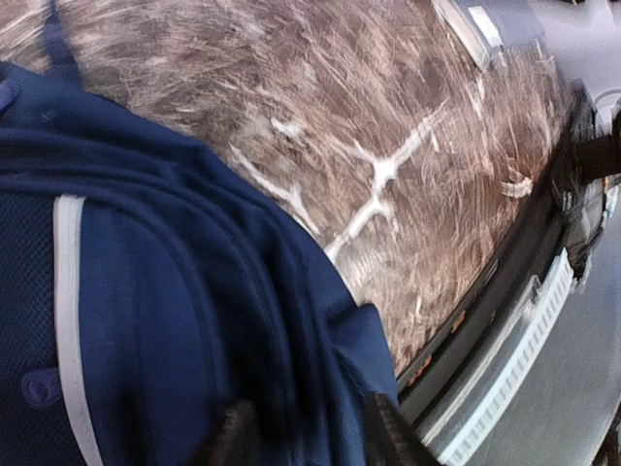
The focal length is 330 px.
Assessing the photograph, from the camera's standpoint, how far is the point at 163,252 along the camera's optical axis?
0.12 metres

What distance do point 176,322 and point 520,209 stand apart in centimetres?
30.1

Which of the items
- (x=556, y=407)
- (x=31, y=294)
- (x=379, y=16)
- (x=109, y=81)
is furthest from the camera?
(x=556, y=407)

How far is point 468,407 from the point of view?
0.22 m

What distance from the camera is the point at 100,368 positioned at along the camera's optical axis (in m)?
0.10

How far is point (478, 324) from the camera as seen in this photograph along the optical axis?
0.23 metres

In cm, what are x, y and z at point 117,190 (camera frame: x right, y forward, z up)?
(-7.5, 12.0, 1.8)

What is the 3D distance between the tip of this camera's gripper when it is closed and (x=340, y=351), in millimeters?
43

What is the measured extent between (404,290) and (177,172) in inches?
6.19

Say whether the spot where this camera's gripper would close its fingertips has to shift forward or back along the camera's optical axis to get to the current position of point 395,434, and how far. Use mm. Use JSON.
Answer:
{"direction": "back", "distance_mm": 23}

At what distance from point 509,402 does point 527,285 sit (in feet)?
0.36

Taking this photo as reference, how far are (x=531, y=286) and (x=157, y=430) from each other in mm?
314

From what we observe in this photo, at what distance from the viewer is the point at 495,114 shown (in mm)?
271

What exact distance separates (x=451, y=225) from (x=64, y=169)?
0.24 metres

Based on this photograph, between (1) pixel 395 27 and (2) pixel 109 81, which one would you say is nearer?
(2) pixel 109 81

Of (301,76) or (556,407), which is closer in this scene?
(301,76)

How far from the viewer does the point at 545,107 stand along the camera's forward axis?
1.038 ft

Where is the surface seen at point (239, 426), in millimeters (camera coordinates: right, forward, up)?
(-18, 85, -56)

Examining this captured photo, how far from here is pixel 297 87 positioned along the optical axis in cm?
20.2

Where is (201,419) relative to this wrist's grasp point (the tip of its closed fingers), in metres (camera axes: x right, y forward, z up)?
(-0.040, 0.015, -0.015)

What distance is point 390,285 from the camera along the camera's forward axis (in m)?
0.21

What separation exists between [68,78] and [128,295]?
0.15 metres

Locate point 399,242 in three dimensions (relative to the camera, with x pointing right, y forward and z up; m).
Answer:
(0.064, 0.214, -0.005)

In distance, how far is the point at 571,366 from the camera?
283mm

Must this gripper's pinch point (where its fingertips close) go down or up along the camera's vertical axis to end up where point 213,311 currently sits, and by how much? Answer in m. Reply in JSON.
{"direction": "up", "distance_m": 0.025}

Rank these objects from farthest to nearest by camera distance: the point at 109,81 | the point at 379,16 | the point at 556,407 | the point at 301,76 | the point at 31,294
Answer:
the point at 556,407 → the point at 379,16 → the point at 301,76 → the point at 109,81 → the point at 31,294
